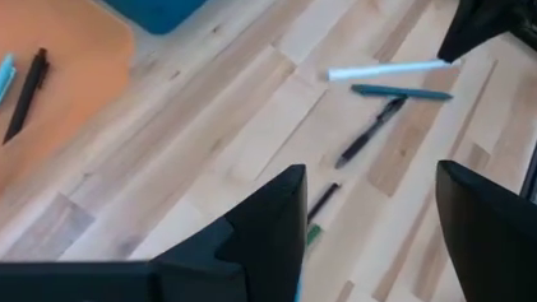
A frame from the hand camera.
In the approach direction, what's the distance between the fingertips and the blue pen near (3, 78)?

About 26.8 centimetres, forward only.

Left or right of the claw is the blue pen near (3, 78)?

left

